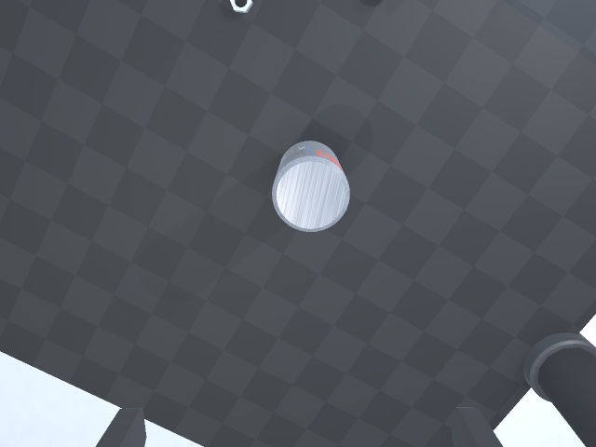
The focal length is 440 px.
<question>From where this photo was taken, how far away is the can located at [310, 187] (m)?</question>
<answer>Approximately 0.368 meters</answer>
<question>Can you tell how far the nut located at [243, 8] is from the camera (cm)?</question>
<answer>Approximately 43.1 centimeters</answer>
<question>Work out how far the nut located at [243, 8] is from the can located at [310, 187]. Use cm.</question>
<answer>Approximately 20.1 centimeters</answer>
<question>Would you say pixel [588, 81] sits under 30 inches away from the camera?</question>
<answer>Yes</answer>
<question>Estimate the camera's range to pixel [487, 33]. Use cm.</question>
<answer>Approximately 44.5 centimeters</answer>
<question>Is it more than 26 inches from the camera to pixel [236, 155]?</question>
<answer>No</answer>
